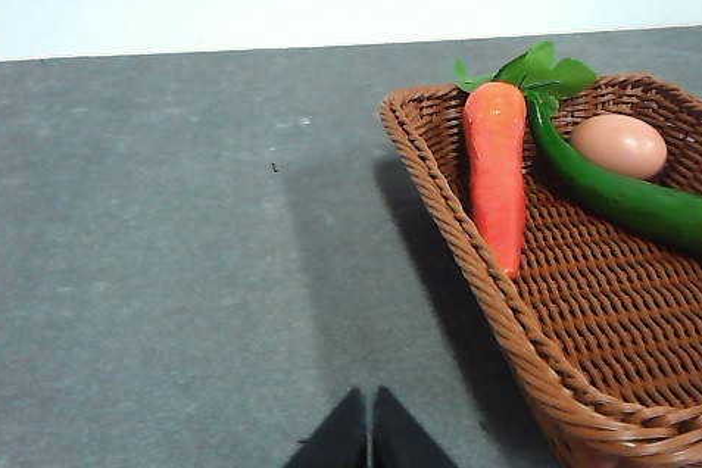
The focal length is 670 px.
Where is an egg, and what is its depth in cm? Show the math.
Pixel: (618, 142)
Edge pixels: (574, 128), (665, 158)
Apparent size = sqrt((665 - 574)^2 + (158 - 128)^2) = 96 px
Actual size ≈ 5.6 cm
Distance = focal length * actual size / apparent size = 670 * 5.6 / 96 = 39.1 cm
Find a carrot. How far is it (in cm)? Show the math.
Pixel: (495, 108)
Edge pixels: (470, 179), (521, 179)
Apparent size = 521 - 470 = 51 px
Actual size ≈ 2.8 cm
Distance = focal length * actual size / apparent size = 670 * 2.8 / 51 = 36.8 cm
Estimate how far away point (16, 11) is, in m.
0.650
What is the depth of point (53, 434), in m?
0.274
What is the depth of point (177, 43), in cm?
69.5
